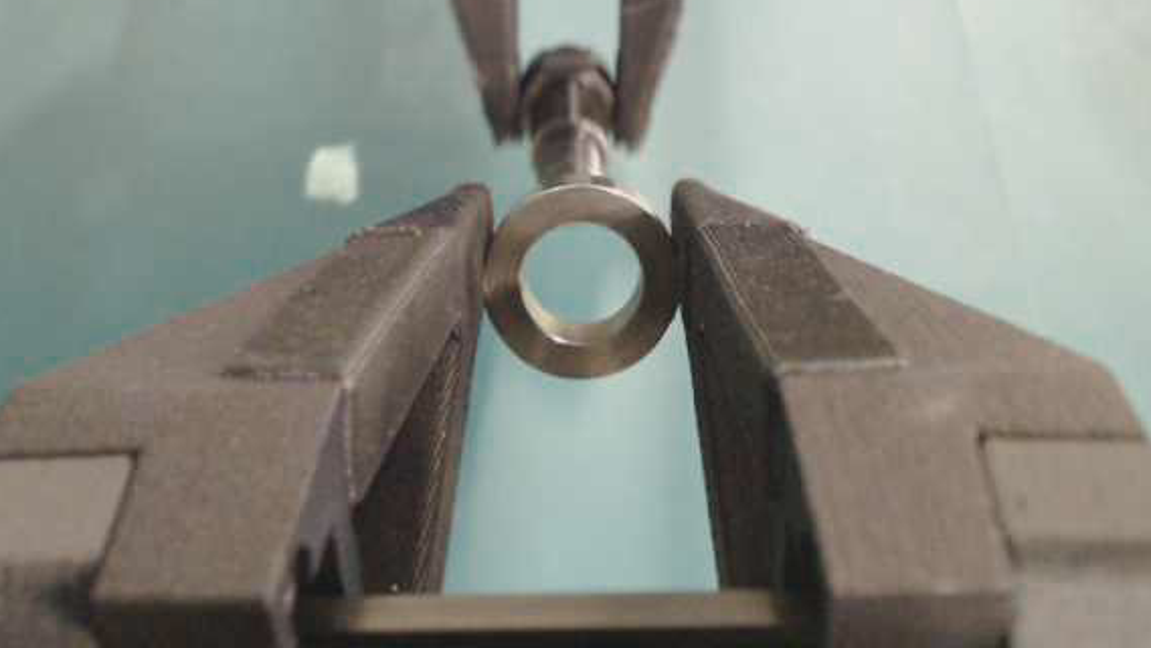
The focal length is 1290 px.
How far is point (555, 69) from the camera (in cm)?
21.4
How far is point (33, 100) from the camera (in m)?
0.31
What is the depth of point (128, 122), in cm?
31.4
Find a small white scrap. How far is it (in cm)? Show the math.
Pixel: (332, 171)
Edge pixels: (304, 174), (359, 174)
Size in the image = 359 - 304 = 55 px
True size: about 1.3 cm
Depth = focal length * true size / size in the image = 1290 * 1.3 / 55 = 30.5 cm
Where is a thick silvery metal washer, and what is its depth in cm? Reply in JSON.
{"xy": [583, 278], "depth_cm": 31.6}
